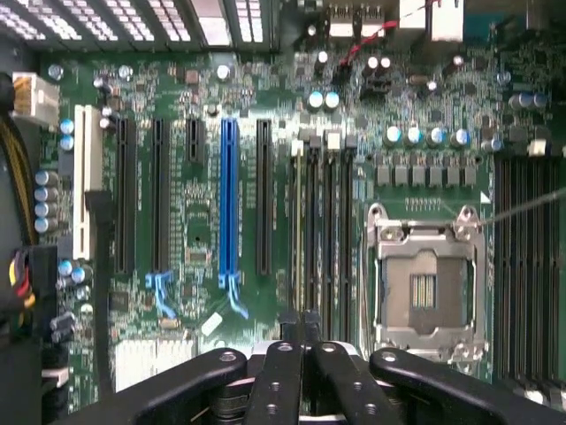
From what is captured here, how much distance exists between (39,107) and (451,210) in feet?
0.799

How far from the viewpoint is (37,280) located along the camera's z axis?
188 mm

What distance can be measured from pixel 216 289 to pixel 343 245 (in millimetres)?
81

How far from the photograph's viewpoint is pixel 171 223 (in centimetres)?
20.9

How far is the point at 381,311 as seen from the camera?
8.15 inches

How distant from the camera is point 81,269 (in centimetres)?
20.1

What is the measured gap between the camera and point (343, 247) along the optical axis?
20.8cm

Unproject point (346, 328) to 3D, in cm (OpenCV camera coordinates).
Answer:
(3.8, 6.7, 20.7)

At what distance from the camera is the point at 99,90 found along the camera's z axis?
20.2cm

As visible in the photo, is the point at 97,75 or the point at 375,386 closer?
the point at 375,386

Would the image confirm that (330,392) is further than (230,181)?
No

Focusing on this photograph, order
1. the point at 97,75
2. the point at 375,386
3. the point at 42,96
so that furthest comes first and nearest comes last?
the point at 97,75 > the point at 42,96 > the point at 375,386

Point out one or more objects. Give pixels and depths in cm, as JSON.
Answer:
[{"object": "ram", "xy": [311, 238], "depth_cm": 20.7}, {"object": "empty processor socket", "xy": [424, 289], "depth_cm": 20.8}]

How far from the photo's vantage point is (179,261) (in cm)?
20.9

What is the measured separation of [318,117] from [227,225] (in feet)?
0.277

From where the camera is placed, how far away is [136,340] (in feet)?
0.680

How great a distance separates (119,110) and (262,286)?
0.136 m

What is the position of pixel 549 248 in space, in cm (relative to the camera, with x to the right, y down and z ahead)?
(16.1, 1.9, 20.7)
